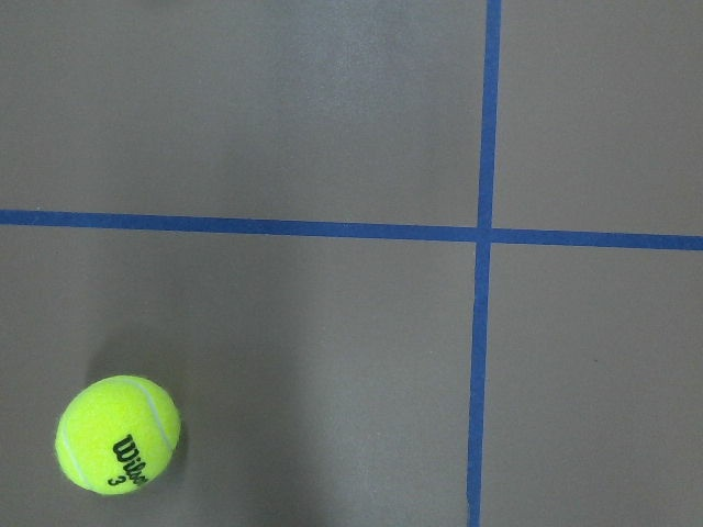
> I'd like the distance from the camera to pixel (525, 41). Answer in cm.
around 34.9 cm
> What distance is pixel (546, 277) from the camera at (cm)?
around 35.1 cm
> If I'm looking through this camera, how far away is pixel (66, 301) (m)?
around 0.345 m
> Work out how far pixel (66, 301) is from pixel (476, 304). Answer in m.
around 0.281 m
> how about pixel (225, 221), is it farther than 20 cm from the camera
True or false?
true
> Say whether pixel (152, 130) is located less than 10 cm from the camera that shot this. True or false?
false
